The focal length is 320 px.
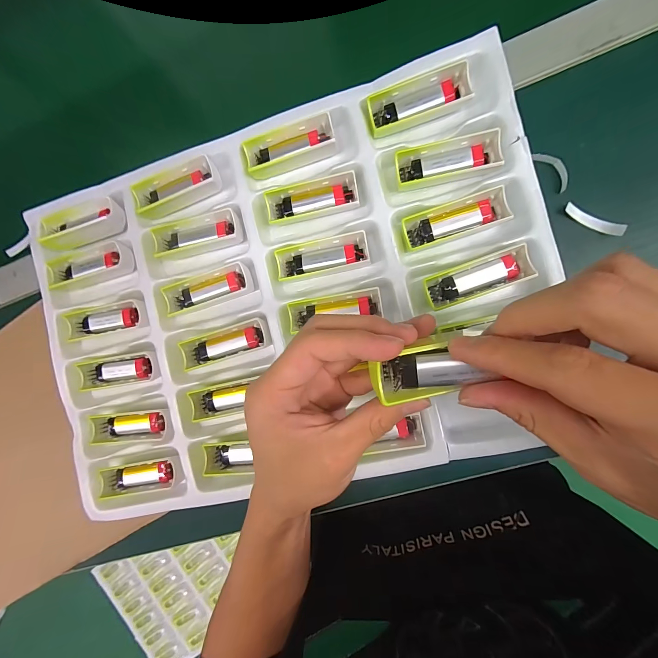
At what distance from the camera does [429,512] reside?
1.027 ft

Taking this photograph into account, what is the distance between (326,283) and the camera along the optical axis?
0.294 m

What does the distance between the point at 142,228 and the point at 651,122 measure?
1.568ft

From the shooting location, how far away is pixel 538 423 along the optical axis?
5.40 inches

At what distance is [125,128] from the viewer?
29.95 inches

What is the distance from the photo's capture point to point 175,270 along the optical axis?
0.318m

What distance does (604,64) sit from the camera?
321mm

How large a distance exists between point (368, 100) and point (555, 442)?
26.9 centimetres

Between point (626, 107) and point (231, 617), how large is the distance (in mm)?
561

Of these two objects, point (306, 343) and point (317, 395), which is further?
point (317, 395)

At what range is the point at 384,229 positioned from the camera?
0.264m

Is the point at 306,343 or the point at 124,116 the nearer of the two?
the point at 306,343

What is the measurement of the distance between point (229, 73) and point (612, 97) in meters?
0.913

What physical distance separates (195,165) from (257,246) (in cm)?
9.8

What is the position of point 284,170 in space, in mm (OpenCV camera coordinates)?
(-40, -142, 286)

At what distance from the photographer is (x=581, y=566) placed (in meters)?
0.226

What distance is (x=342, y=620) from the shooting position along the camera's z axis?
0.754ft

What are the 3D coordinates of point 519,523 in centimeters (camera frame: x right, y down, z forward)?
(16.2, 16.5, 27.2)

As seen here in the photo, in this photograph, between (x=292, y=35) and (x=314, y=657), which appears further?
(x=292, y=35)

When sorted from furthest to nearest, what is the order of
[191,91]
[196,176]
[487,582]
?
[191,91]
[196,176]
[487,582]

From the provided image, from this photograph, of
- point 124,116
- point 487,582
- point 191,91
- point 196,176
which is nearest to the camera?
point 487,582

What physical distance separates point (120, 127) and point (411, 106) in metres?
0.797

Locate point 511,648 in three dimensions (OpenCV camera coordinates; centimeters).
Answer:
(10.7, 18.8, 18.8)
